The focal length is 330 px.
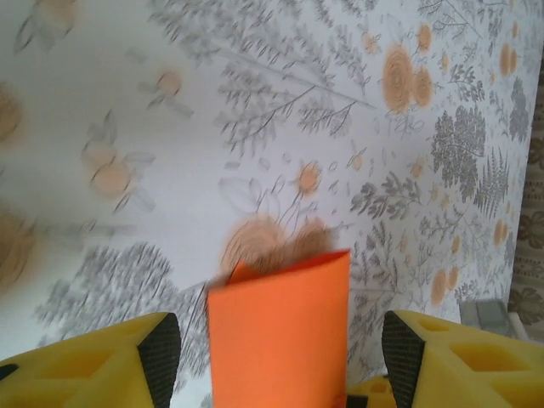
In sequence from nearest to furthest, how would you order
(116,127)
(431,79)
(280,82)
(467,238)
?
(116,127) → (280,82) → (431,79) → (467,238)

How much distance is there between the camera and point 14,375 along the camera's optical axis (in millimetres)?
61

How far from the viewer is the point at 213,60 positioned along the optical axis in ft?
0.453

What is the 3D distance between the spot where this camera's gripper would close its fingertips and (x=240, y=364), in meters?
0.084

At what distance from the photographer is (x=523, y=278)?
0.587 meters

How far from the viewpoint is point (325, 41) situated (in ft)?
0.603

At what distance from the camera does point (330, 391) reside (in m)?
0.208

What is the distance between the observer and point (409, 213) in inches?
10.92

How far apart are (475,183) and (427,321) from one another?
0.374 meters

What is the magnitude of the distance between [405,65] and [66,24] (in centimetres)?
22.3

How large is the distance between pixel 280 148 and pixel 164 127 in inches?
2.44

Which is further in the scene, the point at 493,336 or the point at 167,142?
the point at 167,142

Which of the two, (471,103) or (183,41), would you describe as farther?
(471,103)

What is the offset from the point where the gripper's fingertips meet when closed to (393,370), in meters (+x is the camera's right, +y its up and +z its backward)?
(0.030, -0.009, 0.007)

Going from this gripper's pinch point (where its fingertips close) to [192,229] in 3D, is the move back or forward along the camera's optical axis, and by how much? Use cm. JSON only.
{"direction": "forward", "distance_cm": 4.6}

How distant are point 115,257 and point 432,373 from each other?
0.346 ft

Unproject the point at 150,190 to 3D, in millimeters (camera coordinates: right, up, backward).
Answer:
(-47, 5, -126)

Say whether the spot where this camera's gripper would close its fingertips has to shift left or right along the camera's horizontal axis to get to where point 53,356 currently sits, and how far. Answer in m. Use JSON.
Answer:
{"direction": "left", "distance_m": 0.047}

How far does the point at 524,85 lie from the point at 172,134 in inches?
22.70

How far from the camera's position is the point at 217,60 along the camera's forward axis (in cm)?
13.9

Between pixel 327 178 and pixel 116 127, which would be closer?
pixel 116 127

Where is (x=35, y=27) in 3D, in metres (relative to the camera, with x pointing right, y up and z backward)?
(-0.071, 0.052, -0.097)

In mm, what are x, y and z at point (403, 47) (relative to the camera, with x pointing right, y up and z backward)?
(95, 116, -242)

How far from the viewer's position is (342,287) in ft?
0.652

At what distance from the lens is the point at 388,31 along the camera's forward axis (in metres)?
0.226

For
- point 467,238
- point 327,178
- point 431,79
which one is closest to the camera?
point 327,178

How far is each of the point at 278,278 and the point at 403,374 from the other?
8.9cm
